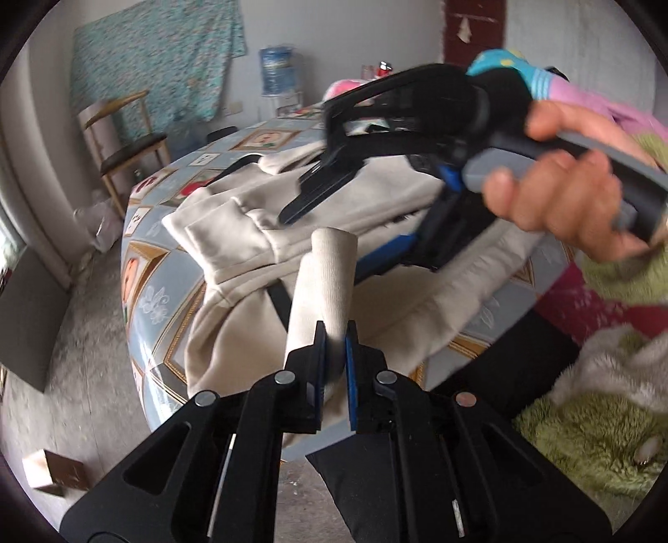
The photo places the point at (383, 440) at a depth of 16 centimeters.
In this photo, of the point at (424, 227) and the point at (279, 60), the more distant one is the point at (279, 60).
The range from the camera to the point at (159, 373) is 18 centimeters.
